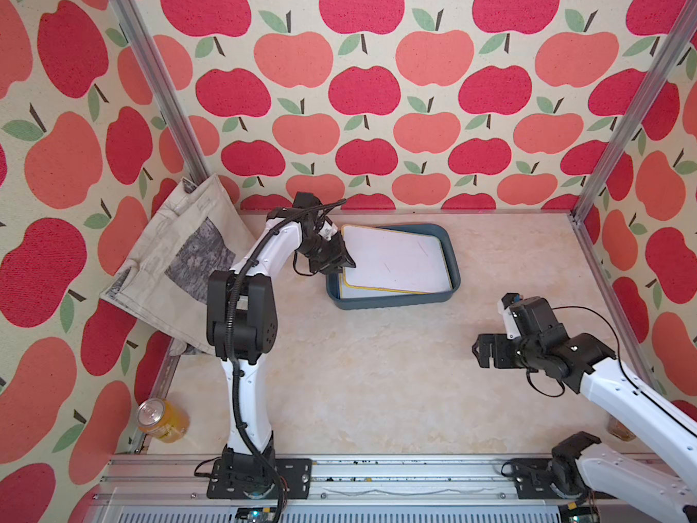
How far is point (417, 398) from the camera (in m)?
0.868
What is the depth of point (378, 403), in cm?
85.3
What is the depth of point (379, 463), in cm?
79.0
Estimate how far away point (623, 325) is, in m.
1.022
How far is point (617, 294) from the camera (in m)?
1.086
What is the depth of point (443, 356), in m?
0.923
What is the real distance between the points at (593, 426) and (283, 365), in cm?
71.9
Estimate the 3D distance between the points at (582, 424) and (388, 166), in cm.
82.2
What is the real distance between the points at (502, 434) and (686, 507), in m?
0.370
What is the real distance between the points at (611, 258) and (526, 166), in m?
0.369
